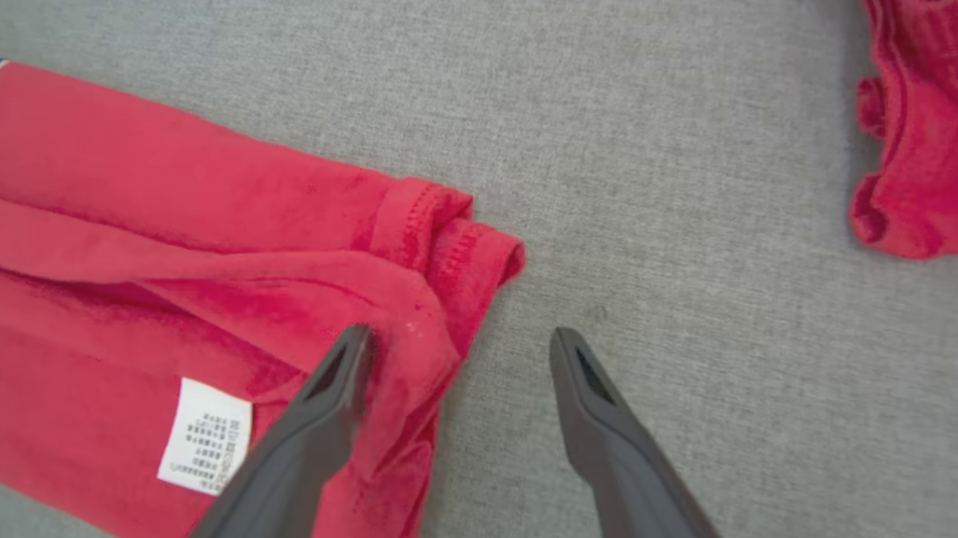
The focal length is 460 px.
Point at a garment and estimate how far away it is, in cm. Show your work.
Pixel: (120, 252)
Edges: (88, 521), (203, 121)
Apparent size = √((203 − 88)² + (521 − 121)²) = 416 px
Physical size ≈ 13.8 cm
Distance = focal length × physical size / apparent size = 460 × 13.8 / 416 = 15.3 cm
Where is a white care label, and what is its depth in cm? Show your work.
Pixel: (212, 421)
Edges: (195, 489), (220, 391)
Apparent size = √((220 − 195)² + (489 − 391)²) = 101 px
Physical size ≈ 3.0 cm
Distance = focal length × physical size / apparent size = 460 × 3.0 / 101 = 13.7 cm
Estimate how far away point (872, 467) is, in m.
0.118
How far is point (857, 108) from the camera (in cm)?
13.5
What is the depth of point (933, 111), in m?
0.113
